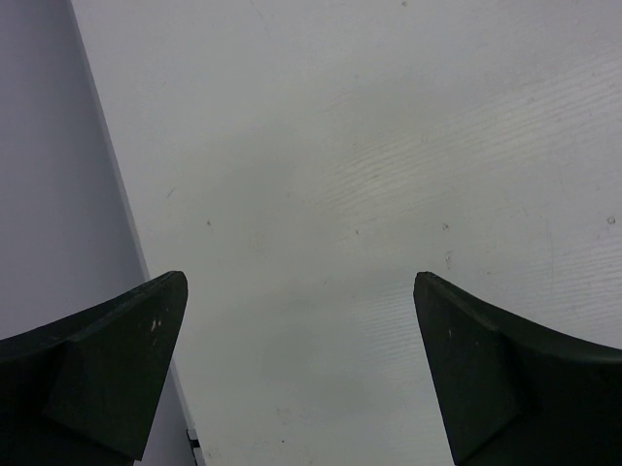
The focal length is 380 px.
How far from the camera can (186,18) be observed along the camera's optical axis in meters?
0.32

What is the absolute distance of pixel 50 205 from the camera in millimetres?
336

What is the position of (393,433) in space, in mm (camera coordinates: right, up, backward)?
(59, -144, -278)

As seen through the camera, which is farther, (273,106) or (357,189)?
(273,106)

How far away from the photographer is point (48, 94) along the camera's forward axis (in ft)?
1.19

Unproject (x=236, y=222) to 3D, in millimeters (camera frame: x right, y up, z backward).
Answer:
(-64, 13, -315)

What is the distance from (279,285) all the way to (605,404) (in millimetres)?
260

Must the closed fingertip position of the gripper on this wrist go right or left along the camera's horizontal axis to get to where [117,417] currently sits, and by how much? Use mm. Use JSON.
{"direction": "left", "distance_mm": 45}

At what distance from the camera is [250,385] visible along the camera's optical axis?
1.059 feet

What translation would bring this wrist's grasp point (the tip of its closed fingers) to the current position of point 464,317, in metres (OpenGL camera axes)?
(0.046, -0.005, 0.049)

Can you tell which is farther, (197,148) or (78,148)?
(78,148)

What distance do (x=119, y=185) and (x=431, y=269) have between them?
1.015 ft

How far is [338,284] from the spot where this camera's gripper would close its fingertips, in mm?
139

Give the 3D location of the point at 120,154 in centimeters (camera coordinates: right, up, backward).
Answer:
(-18.3, 7.9, -35.8)

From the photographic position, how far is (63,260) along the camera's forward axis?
1.095ft

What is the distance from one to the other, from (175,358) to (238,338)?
7.6cm

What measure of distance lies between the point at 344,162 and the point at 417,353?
0.15 meters

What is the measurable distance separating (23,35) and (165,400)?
0.38 meters

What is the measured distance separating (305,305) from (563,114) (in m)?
0.21

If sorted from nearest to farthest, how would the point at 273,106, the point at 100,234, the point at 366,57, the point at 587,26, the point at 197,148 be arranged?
1. the point at 587,26
2. the point at 366,57
3. the point at 273,106
4. the point at 197,148
5. the point at 100,234

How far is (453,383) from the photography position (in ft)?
0.36

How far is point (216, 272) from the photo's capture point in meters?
0.33

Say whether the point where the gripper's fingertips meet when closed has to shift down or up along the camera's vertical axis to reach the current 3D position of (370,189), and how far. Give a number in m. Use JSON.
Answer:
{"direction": "up", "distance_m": 0.051}

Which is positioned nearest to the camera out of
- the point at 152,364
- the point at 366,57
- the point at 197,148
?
the point at 152,364

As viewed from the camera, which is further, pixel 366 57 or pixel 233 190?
pixel 233 190

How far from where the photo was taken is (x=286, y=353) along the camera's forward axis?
0.31 metres

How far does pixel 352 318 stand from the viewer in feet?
0.93
